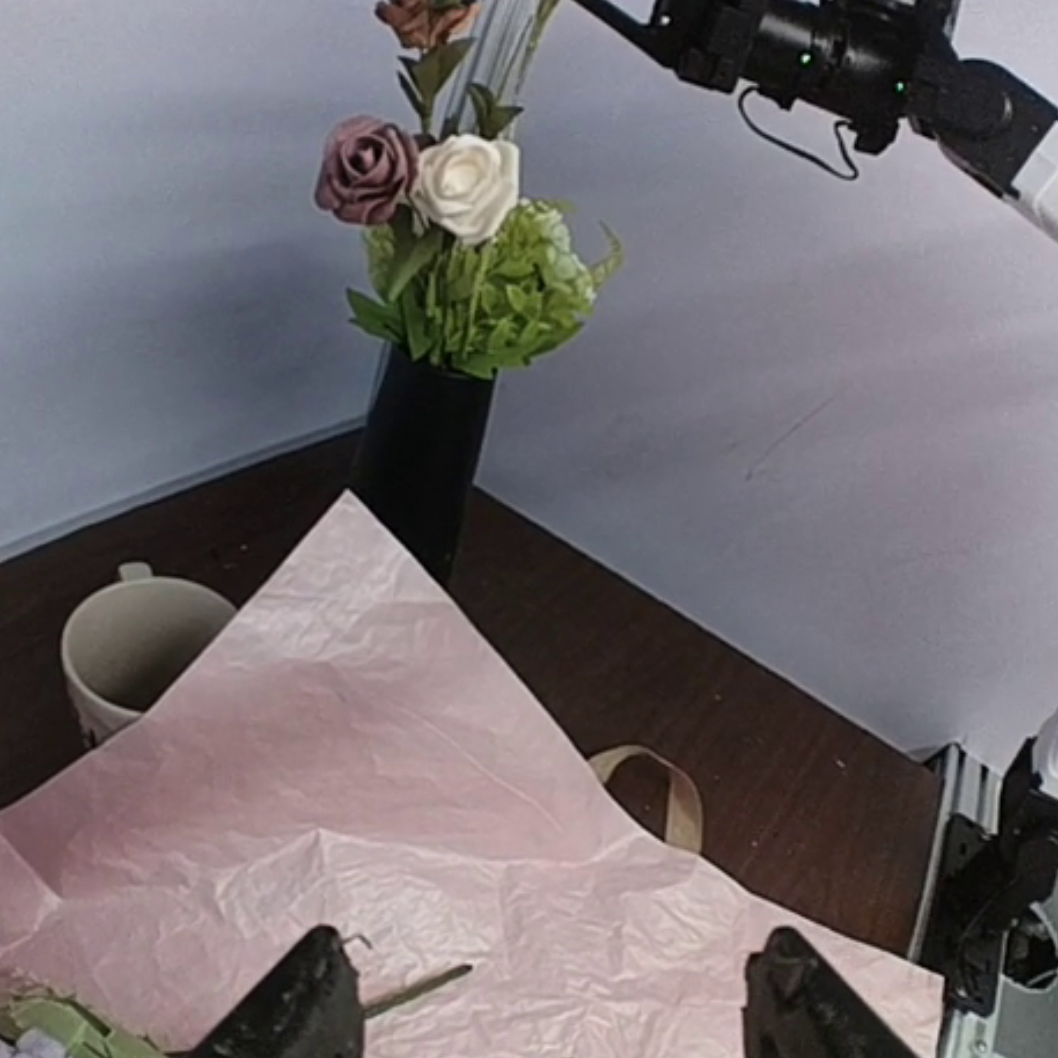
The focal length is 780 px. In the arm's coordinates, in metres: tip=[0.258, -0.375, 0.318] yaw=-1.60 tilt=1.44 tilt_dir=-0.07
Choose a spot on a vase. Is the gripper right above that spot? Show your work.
Vase: at (415, 466)
Spot straight below the gripper: below the image
Offset right in the image ≈ -0.054 m
Offset up in the image ≈ 0.417 m
Image right, in the arm's axes = (cos(yaw), sin(yaw)) = (cos(-1.60), sin(-1.60)) = (-0.029, -1.000)
Image up, in the arm's axes = (-sin(yaw), cos(yaw)) = (1.000, -0.029)
Move = offset right · image right + offset up · image up = -0.054 · (-0.029, -1.000) + 0.417 · (1.000, -0.029) = (0.419, 0.042) m
Goal = tip + move = (0.258, -0.375) + (0.419, 0.042) = (0.677, -0.333) m
Distance to move = √(0.419² + 0.042²) = 0.421 m
Lined up (within 0.02 m)? 0.421 ≥ 0.02, so no
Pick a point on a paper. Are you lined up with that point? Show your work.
Paper: at (353, 772)
Spot straight below the gripper: below the image
Offset right in the image ≈ -0.041 m
Offset up in the image ≈ 0.209 m
Image right, in the arm's axes = (cos(yaw), sin(yaw)) = (cos(-1.60), sin(-1.60)) = (-0.029, -1.000)
Image up, in the arm's axes = (-sin(yaw), cos(yaw)) = (1.000, -0.029)
Move = offset right · image right + offset up · image up = -0.041 · (-0.029, -1.000) + 0.209 · (1.000, -0.029) = (0.210, 0.035) m
Goal = tip + move = (0.258, -0.375) + (0.210, 0.035) = (0.468, -0.340) m
Distance to move = √(0.210² + 0.035²) = 0.213 m
Lined up (within 0.02 m)? 0.213 ≥ 0.02, so no
